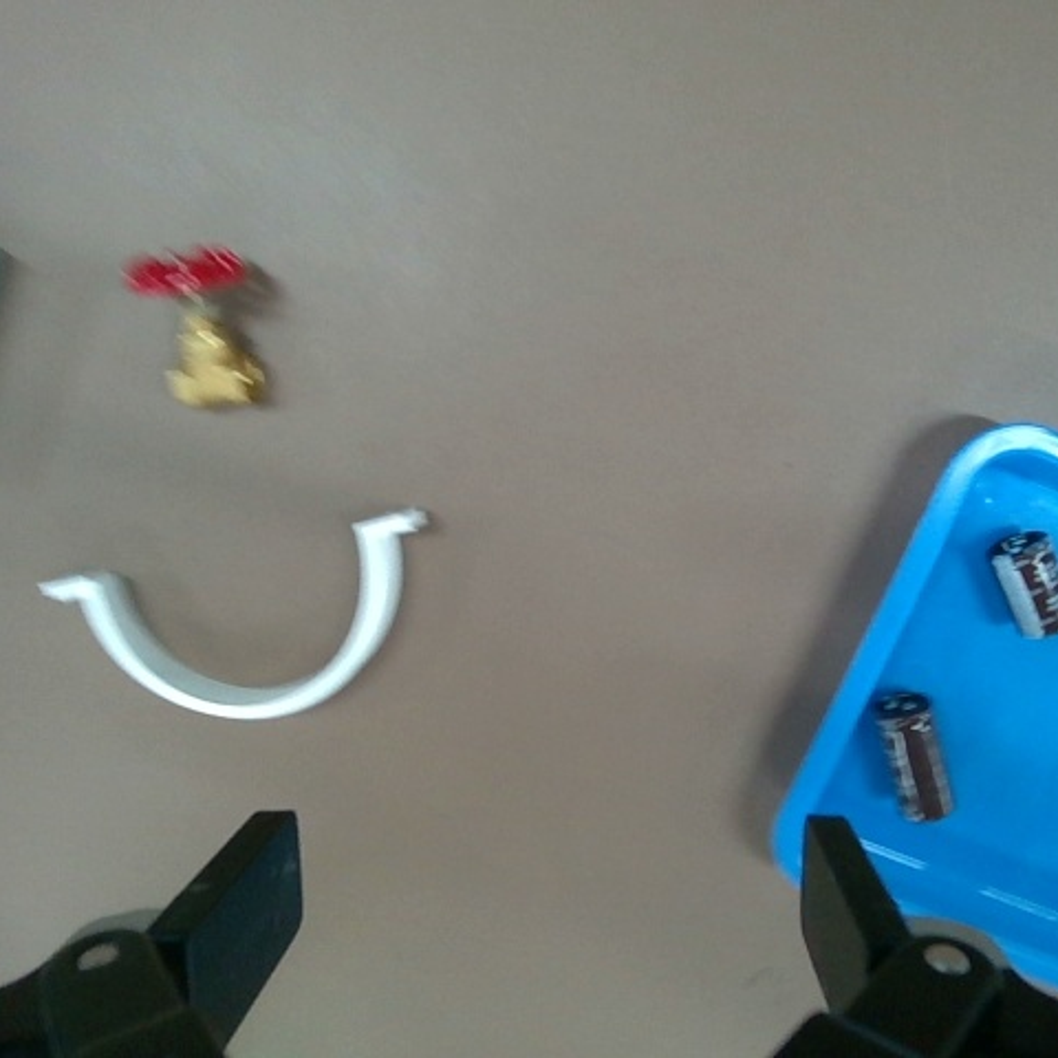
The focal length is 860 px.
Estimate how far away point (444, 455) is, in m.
0.442
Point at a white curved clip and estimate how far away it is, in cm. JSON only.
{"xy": [104, 596], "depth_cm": 44.7}
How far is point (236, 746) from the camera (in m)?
0.480
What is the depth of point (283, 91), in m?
0.411
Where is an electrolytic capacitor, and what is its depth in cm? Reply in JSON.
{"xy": [902, 715], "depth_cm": 42.9}
